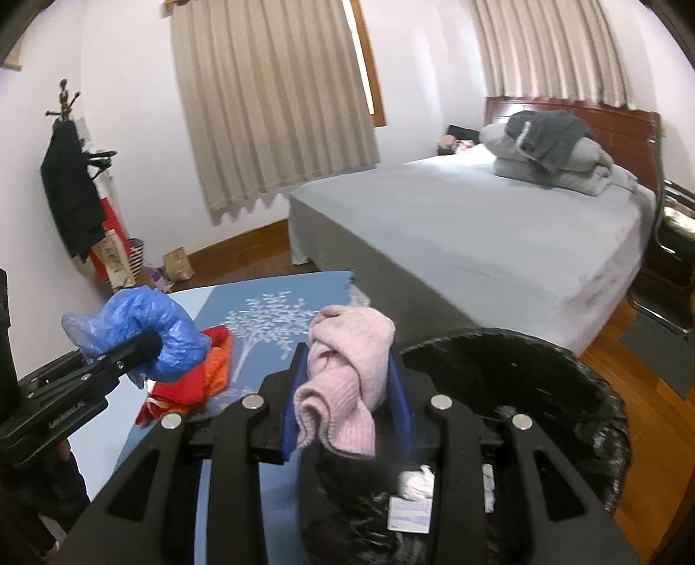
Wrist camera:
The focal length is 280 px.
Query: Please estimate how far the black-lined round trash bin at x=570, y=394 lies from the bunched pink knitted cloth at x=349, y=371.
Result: 0.31 meters
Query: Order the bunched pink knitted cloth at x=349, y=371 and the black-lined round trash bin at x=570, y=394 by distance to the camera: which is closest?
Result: the bunched pink knitted cloth
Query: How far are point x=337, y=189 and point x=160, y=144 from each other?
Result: 1.52 meters
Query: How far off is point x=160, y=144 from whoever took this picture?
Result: 1.55 meters
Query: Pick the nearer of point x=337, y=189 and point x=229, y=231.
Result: point x=337, y=189
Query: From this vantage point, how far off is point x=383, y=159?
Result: 2.39 meters
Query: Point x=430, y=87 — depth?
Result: 2.23 meters
